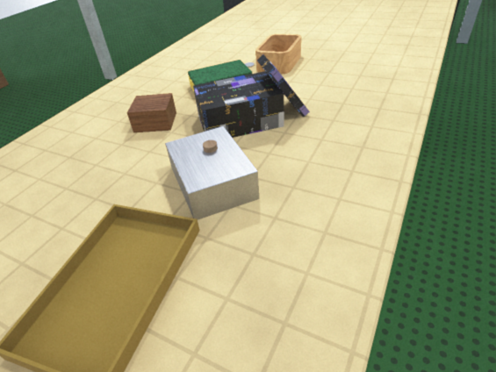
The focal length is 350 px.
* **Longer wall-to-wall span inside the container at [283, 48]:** 79 millimetres
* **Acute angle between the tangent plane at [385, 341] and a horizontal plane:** 0°
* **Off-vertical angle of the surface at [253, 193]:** 0°
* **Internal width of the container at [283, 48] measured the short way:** 49 millimetres
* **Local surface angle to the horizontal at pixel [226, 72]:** 1°
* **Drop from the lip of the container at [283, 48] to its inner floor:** 29 millimetres
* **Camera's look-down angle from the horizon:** 40°
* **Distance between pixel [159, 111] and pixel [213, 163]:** 155 millimetres
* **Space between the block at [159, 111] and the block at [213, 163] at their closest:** 86 millimetres
